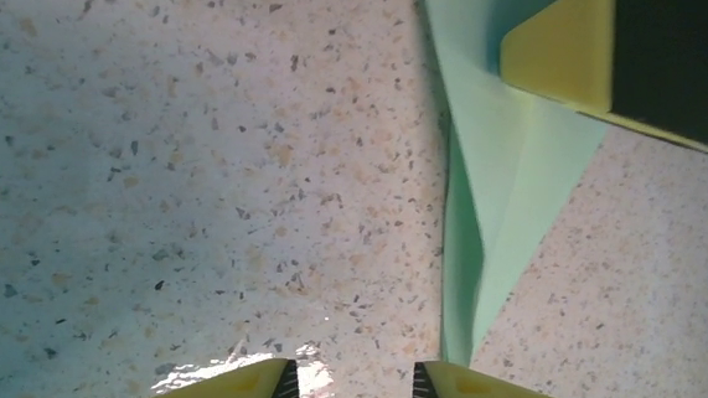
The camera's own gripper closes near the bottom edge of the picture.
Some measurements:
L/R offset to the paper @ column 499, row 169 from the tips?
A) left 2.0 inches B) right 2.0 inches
B
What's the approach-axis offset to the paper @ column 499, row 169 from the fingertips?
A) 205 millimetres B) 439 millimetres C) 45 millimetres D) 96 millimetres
D
